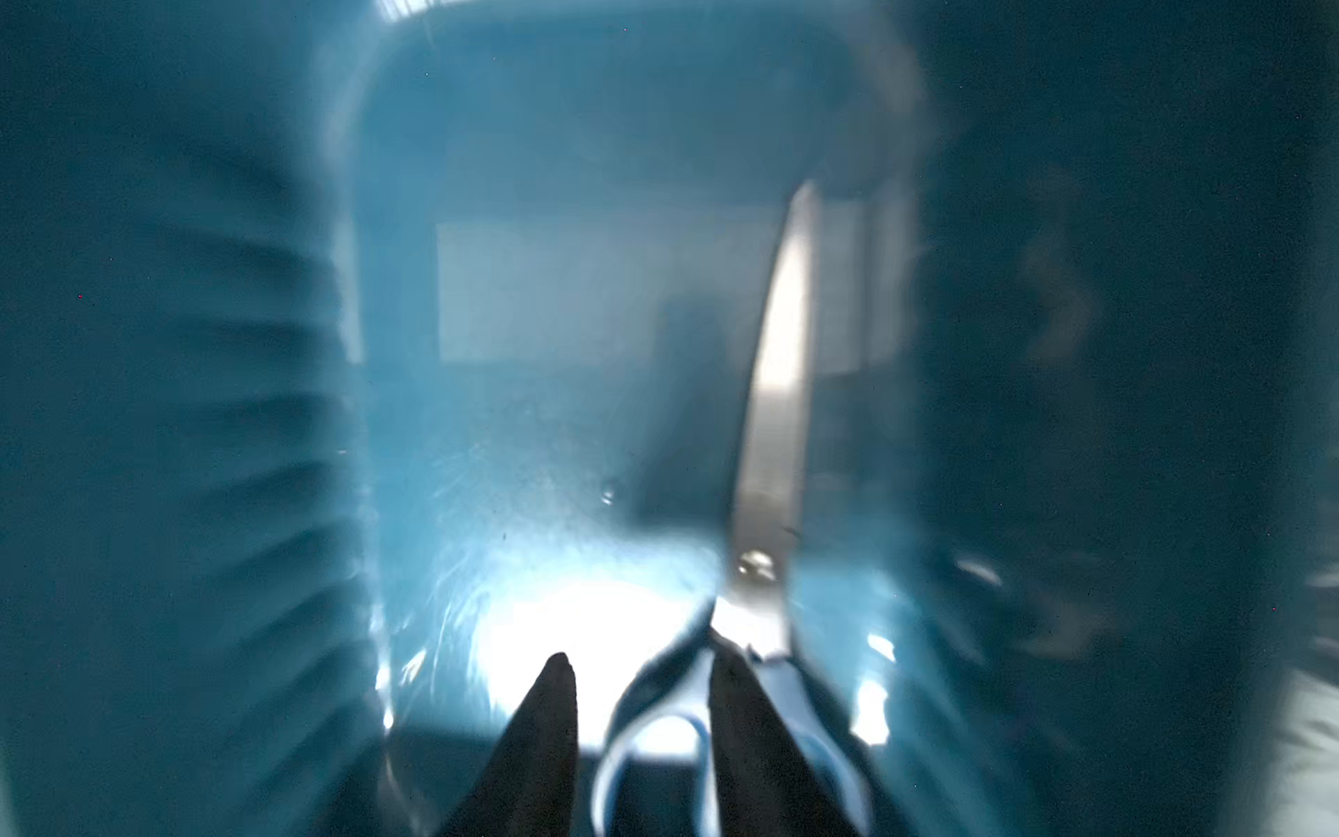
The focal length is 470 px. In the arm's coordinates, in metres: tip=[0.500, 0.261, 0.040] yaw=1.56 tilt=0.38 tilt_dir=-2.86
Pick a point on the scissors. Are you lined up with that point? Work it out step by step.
Scissors: pixel (750, 614)
Where the gripper would land: (663, 616)
Gap right in the picture ≈ 0.021 m
Gap up in the picture ≈ 0.002 m
Picture right, in the arm's axes = (cos(yaw), sin(yaw)) = (cos(1.56), sin(1.56)) = (0.011, 1.000)
Picture up, in the arm's axes = (-sin(yaw), cos(yaw)) = (-1.000, 0.011)
Move = gap right × picture right + gap up × picture up = 0.021 × (0.011, 1.000) + 0.002 × (-1.000, 0.011) = (-0.002, 0.021) m
New position = tip + move = (0.500, 0.261) + (-0.002, 0.021) = (0.498, 0.282) m
Distance to move = √((-0.002)² + 0.021²) = 0.021 m
Lined up (within 0.02 m)? 0.021 ≥ 0.02, so no
